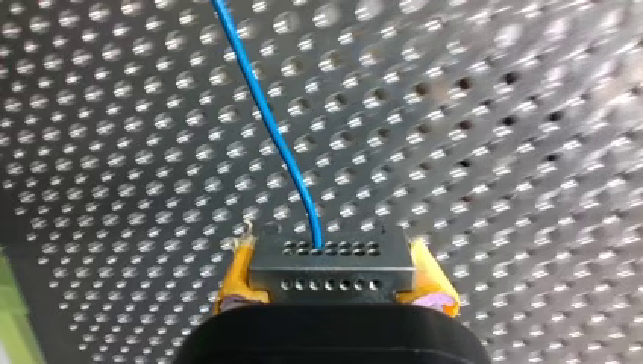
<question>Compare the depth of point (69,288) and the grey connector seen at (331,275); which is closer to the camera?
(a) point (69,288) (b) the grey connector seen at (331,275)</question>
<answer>b</answer>
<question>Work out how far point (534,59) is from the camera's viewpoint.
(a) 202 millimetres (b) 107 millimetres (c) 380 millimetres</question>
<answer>a</answer>
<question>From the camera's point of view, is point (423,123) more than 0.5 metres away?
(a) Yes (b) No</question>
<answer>b</answer>
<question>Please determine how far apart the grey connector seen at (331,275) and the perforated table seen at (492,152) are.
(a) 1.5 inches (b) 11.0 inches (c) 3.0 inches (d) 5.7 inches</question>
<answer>d</answer>
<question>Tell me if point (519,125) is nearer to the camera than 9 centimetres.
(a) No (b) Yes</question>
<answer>a</answer>
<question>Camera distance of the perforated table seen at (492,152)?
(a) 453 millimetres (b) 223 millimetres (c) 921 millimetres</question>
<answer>b</answer>
